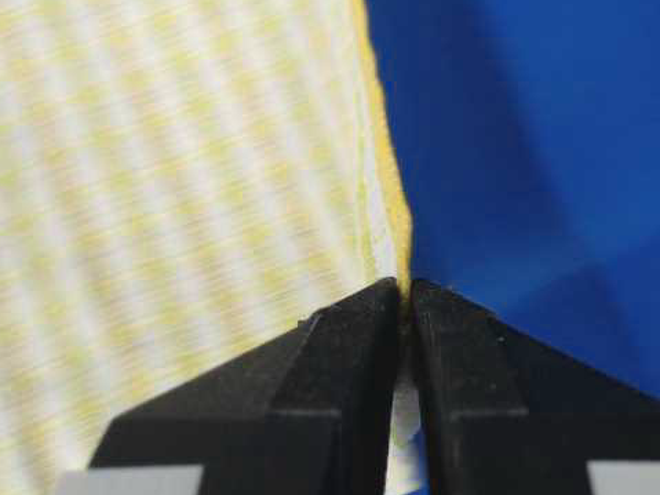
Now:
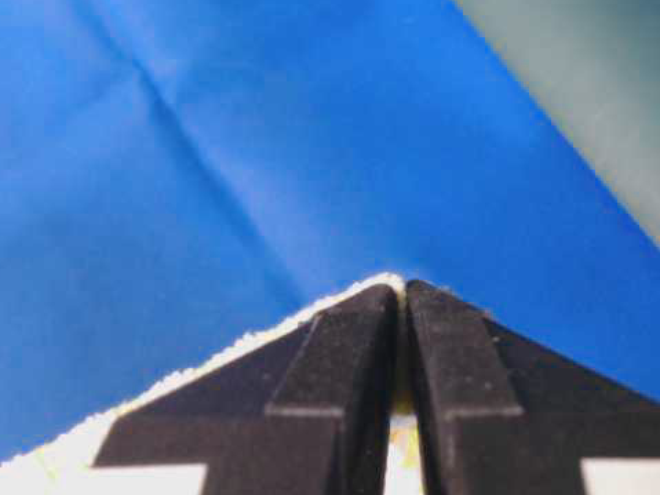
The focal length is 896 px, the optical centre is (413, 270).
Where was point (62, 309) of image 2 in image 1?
out of view
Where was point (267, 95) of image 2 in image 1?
out of view
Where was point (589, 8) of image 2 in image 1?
out of view
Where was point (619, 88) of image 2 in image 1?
out of view
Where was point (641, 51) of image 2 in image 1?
out of view
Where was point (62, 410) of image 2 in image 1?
out of view
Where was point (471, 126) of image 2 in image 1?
out of view
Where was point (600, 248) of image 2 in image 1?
out of view
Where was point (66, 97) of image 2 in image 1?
out of view
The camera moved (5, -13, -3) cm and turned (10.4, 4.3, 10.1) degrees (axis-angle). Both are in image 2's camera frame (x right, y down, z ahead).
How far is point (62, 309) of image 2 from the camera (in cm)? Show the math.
Same point in image 1: out of view, so can't triangulate
Estimated depth ≈ 35.1 cm
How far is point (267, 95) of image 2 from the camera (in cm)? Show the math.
Same point in image 1: out of view, so can't triangulate
Estimated depth ≈ 39.2 cm
